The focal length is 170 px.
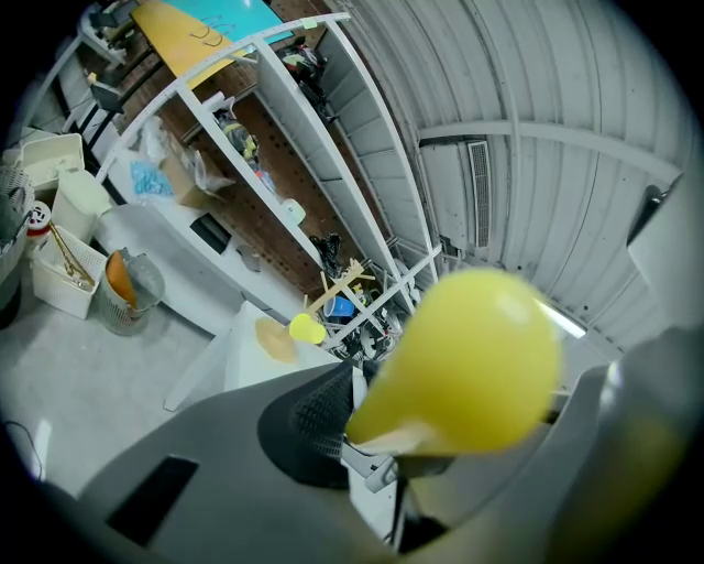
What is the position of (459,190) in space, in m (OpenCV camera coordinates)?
(1.125, -0.968, 1.499)

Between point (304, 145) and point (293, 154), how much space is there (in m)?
0.238

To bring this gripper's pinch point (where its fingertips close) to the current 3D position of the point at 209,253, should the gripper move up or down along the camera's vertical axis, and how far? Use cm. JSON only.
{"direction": "up", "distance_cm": 18.9}

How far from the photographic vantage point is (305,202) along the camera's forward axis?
142.8cm

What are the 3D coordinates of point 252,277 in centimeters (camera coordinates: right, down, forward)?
(-67.8, -1.5, 99.1)

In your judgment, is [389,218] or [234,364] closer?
[234,364]

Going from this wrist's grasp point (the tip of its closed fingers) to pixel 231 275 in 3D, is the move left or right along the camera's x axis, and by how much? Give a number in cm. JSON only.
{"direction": "left", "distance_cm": 70.8}

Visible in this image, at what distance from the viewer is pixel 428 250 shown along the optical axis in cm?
151.7

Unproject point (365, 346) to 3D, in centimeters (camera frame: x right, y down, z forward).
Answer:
(12.4, 80.6, 190.3)

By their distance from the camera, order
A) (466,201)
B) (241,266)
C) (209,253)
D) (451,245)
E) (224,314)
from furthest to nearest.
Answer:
(451,245), (466,201), (224,314), (241,266), (209,253)

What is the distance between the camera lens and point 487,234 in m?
1.666

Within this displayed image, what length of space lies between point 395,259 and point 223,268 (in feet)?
5.383

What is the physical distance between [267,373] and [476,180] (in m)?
2.059

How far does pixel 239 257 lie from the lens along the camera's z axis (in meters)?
0.978

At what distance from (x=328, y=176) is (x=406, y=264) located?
5.278ft

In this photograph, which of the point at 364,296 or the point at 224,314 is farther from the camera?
the point at 364,296

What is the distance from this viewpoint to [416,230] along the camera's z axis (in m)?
1.542

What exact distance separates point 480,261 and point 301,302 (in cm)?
267.6

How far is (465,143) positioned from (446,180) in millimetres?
468

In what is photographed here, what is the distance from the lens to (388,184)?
135.7 centimetres

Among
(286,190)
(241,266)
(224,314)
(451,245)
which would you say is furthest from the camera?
(451,245)

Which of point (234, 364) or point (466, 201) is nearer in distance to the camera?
point (234, 364)

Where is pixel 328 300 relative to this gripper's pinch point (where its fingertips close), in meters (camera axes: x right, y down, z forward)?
(-0.093, 0.012, 0.404)

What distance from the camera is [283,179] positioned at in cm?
124.1

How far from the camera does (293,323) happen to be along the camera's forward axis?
16.55 inches

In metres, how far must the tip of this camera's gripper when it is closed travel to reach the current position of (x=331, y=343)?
1.493

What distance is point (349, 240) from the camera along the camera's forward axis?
72.13 inches
